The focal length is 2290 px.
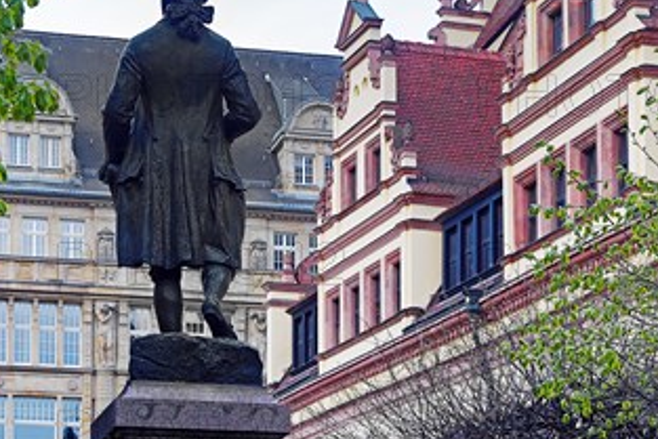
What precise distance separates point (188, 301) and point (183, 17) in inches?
2392

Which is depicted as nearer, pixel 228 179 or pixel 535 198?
pixel 228 179

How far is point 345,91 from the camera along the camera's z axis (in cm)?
5210

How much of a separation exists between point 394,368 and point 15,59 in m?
28.2

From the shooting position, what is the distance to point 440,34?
54276 mm

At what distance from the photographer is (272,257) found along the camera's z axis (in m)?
79.4

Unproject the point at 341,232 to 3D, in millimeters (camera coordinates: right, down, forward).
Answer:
(289, 289, 52623)

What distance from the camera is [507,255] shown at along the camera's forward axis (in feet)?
138

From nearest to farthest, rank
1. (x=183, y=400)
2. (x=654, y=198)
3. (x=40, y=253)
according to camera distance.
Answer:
(x=183, y=400)
(x=654, y=198)
(x=40, y=253)

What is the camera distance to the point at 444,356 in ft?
142

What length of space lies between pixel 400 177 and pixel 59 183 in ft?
104

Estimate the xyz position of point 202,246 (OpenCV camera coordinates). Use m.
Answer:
(-0.82, 0.18, 14.87)

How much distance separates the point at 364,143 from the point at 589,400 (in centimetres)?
3061

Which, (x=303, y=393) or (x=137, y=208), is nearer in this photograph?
(x=137, y=208)

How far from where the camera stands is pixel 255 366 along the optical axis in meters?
14.4

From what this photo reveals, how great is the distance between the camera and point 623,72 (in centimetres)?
3729

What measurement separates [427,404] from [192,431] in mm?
21468

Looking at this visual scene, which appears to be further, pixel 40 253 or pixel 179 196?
pixel 40 253

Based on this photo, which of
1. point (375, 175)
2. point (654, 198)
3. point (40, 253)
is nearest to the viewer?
point (654, 198)

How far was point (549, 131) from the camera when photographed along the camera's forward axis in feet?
134

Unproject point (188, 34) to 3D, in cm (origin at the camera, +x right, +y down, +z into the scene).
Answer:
(-92, -121, 1490)

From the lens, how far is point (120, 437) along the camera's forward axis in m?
13.8

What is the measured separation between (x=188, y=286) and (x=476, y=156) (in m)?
26.6
